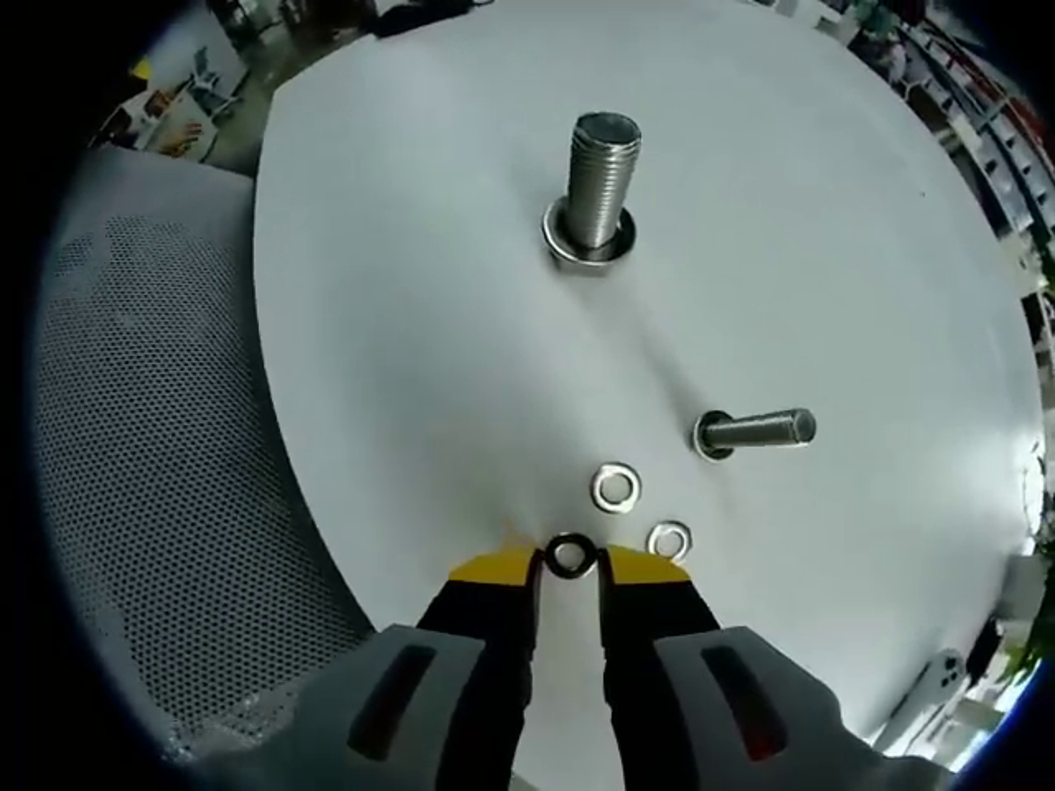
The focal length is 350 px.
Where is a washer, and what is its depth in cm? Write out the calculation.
Position in the image: (610, 470)
Edge pixels: (590, 488), (640, 488)
Span in pixels = 640 - 590 = 50 px
True span ≈ 1.9 cm
Depth = focal length * true span / span in pixels = 350 * 1.9 / 50 = 13.3 cm
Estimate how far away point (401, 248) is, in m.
0.139
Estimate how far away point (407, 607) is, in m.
0.119
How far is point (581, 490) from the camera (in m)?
0.126
